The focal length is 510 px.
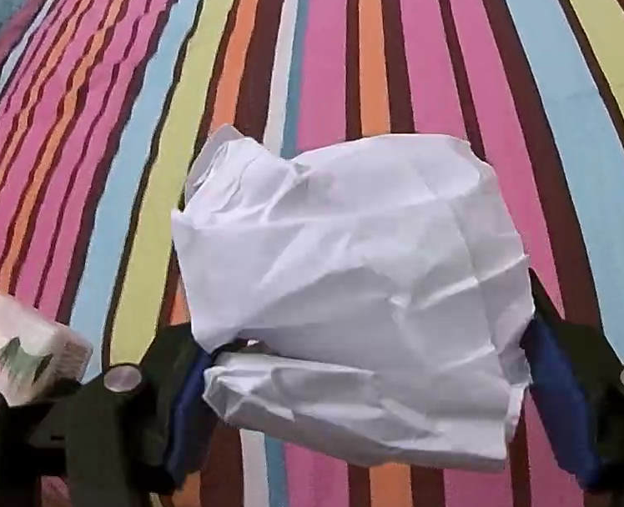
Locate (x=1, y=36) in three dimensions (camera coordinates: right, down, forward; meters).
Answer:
(-0.407, -0.246, 0.520)

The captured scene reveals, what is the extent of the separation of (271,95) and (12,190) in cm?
24.1

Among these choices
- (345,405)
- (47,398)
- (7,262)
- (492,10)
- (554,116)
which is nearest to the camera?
(345,405)

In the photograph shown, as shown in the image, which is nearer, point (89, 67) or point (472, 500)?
point (472, 500)

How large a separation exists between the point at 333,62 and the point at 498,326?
252 mm

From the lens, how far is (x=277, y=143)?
28.4 centimetres

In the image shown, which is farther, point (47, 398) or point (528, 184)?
point (528, 184)

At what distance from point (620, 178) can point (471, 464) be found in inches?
6.86

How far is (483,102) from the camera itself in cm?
24.4

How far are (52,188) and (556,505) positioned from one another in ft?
1.203

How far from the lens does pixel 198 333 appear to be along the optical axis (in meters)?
0.087

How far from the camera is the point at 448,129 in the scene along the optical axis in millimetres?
244

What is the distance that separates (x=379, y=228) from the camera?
0.273 feet

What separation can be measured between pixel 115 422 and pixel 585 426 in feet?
0.230

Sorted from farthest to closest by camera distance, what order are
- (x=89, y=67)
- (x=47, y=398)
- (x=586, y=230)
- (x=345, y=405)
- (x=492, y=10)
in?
(x=89, y=67) → (x=492, y=10) → (x=586, y=230) → (x=47, y=398) → (x=345, y=405)

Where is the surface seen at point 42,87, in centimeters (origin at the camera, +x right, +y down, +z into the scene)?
(-27.0, -14.6, 43.5)

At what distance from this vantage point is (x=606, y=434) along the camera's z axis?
6.5 centimetres

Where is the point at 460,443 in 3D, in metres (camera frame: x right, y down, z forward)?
(0.024, 0.033, 0.080)

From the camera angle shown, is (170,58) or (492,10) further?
(170,58)

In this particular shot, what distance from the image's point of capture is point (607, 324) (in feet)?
0.575

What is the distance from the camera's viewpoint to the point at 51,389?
17.0cm

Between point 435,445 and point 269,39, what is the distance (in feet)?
1.041

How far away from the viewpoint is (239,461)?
8.51 inches
